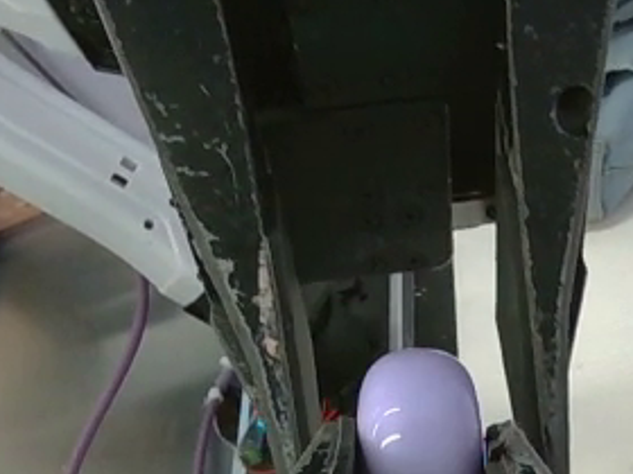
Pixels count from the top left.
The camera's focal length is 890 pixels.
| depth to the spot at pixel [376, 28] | 17.0 cm. |
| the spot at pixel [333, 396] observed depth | 56.5 cm. |
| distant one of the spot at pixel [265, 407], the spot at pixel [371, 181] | The spot at pixel [371, 181]. |
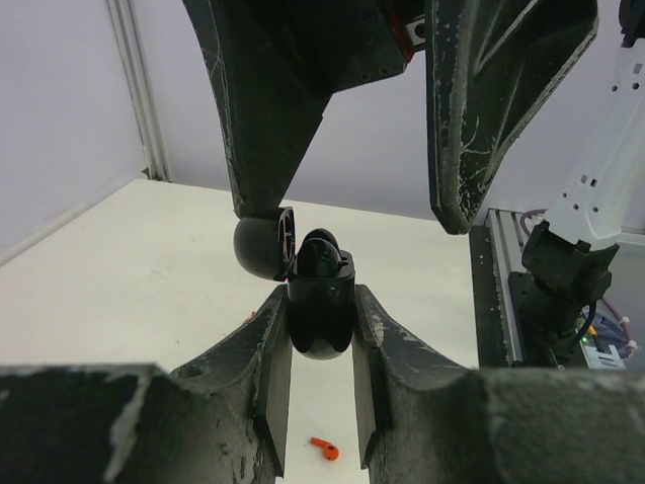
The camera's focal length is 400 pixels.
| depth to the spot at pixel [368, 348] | 8.9 cm. |
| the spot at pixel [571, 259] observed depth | 41.9 cm. |
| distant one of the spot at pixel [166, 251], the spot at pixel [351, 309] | The spot at pixel [166, 251]. |
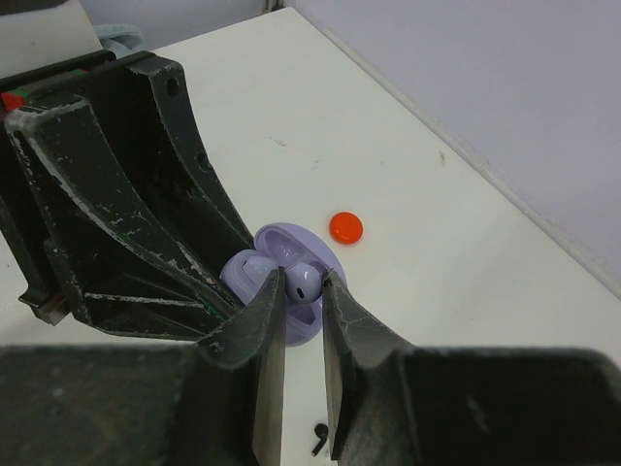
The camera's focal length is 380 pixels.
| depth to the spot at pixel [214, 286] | 15.0 cm. |
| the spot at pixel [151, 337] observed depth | 16.9 cm. |
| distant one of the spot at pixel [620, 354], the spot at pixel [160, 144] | The spot at pixel [620, 354]. |
